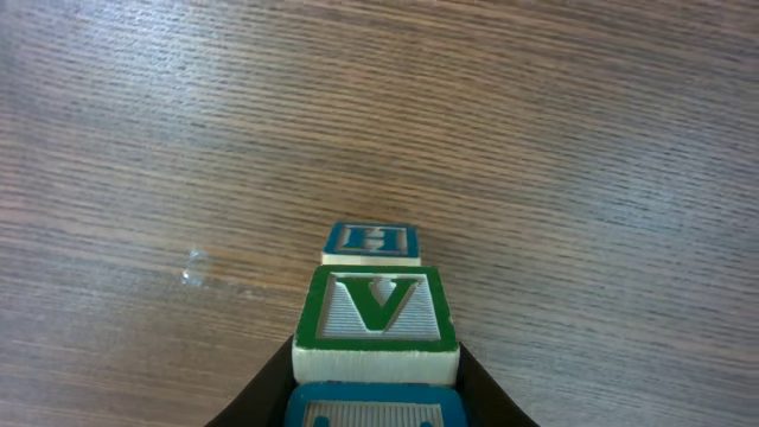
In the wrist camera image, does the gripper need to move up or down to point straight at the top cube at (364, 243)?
Up.

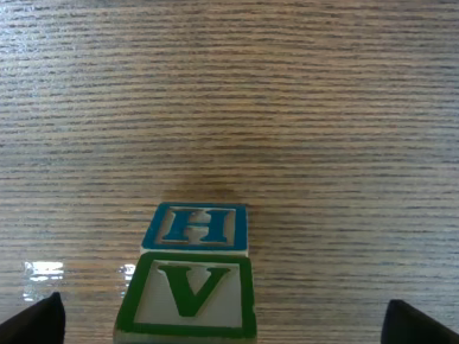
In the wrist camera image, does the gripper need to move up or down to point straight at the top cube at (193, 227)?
Up.

